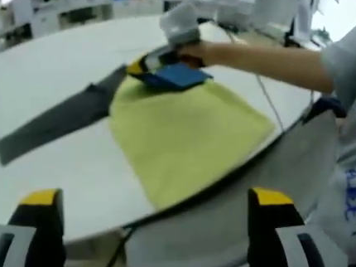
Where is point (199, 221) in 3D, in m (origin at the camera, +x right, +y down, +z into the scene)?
(0.040, 0.150, 0.275)

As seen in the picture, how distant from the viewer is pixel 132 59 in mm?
576

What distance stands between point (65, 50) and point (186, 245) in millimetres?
822

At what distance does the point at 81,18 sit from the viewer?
93.00 inches

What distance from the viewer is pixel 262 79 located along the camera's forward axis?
59.8 centimetres

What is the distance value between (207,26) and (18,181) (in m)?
1.25

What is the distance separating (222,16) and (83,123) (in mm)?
3841

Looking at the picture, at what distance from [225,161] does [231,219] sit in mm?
115

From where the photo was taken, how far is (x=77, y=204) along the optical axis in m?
0.24

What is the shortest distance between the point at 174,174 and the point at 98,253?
18.8 centimetres

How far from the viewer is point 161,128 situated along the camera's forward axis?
14.71 inches

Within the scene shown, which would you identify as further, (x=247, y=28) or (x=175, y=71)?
(x=247, y=28)

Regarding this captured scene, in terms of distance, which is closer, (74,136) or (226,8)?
(74,136)

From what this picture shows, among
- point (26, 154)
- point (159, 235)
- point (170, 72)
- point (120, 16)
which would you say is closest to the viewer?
point (159, 235)

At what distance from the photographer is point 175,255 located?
0.732 ft

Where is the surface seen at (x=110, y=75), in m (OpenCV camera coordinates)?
(-0.202, -0.173, 0.485)

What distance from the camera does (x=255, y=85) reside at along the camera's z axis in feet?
1.84

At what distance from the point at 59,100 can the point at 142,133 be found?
0.858ft

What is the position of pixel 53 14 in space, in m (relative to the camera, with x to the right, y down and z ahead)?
(-1.547, -1.509, 1.445)

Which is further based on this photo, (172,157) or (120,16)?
(120,16)

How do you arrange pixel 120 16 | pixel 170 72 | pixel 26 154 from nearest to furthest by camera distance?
pixel 26 154, pixel 170 72, pixel 120 16

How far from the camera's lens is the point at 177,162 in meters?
0.32

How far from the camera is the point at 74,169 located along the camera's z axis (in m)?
0.28
